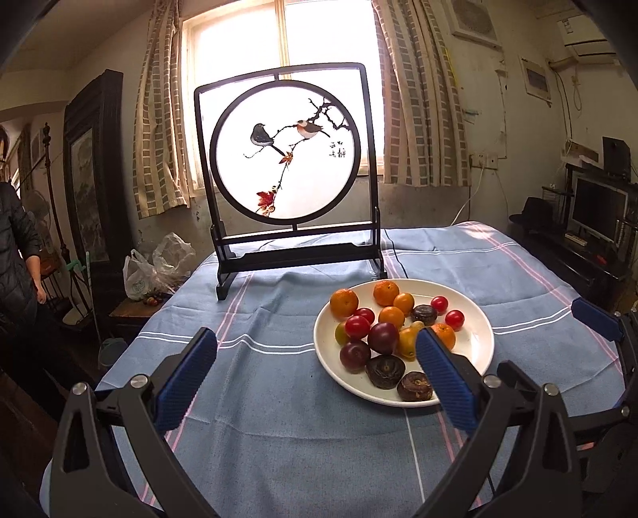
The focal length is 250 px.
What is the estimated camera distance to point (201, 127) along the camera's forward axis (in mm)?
400

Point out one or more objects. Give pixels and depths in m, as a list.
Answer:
- white plate [479,347]: 0.263 m

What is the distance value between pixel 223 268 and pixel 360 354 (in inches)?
14.24

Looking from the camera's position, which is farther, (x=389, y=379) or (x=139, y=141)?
(x=139, y=141)

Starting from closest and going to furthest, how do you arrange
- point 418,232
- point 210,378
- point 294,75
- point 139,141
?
point 210,378 < point 294,75 < point 418,232 < point 139,141

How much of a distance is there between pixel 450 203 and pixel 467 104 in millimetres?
565

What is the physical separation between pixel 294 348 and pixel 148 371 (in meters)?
0.23

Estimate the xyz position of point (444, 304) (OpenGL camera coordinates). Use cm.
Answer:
(20.2, -6.7, -34.5)

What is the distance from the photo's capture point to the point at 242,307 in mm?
444

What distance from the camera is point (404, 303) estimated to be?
1.147 feet

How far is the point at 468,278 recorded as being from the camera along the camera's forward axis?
44.7cm

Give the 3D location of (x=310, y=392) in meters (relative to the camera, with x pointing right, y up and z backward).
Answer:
(-0.006, -0.156, -0.264)

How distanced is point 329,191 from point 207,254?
105.1 cm

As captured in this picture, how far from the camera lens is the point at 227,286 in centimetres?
51.2

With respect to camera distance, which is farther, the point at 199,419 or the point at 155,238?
the point at 155,238

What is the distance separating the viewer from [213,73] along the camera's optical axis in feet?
3.13

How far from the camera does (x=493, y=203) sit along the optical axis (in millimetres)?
1061

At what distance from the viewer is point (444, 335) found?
0.27 meters
